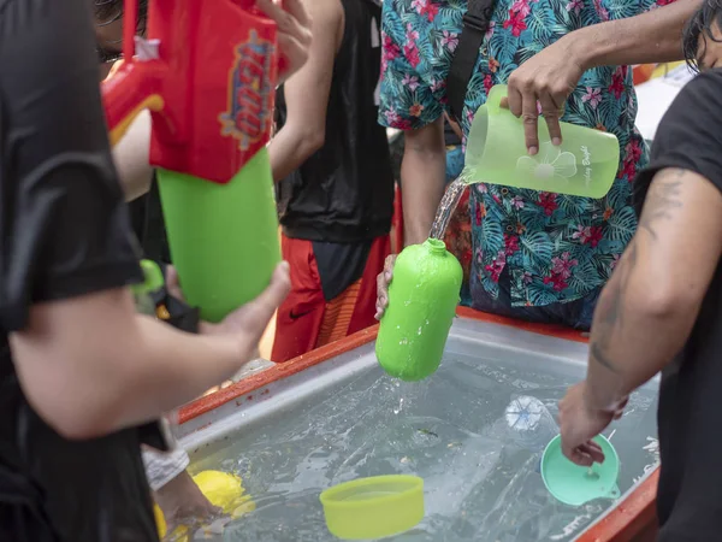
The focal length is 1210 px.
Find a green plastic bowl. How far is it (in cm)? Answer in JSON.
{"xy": [373, 506], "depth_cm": 147.6}
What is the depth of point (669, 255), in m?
1.198
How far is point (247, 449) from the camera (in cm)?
176.9
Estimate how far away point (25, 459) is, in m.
1.093
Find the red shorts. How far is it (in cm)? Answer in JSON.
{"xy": [314, 308], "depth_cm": 233.9}
